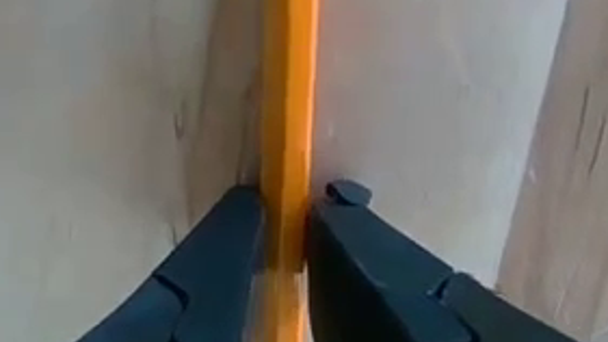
pencil (x, y): (x=286, y=29)
